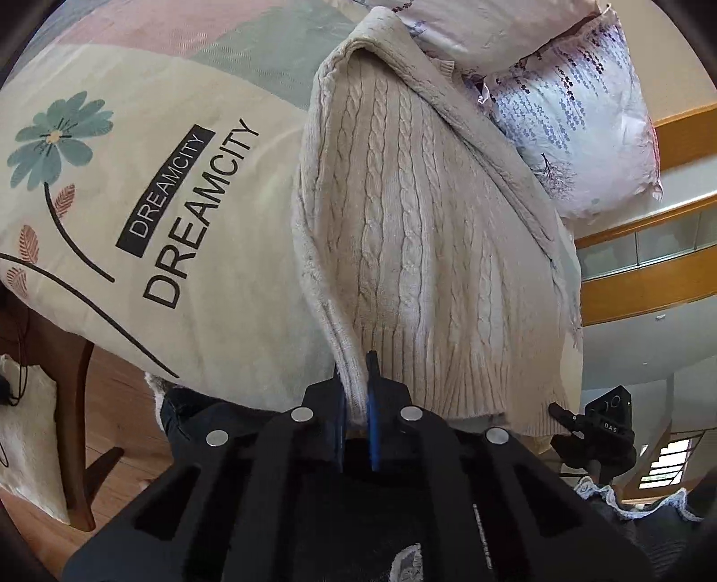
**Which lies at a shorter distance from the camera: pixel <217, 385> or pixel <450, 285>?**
pixel <217, 385>

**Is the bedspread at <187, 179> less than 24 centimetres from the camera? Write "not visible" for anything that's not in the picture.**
Yes

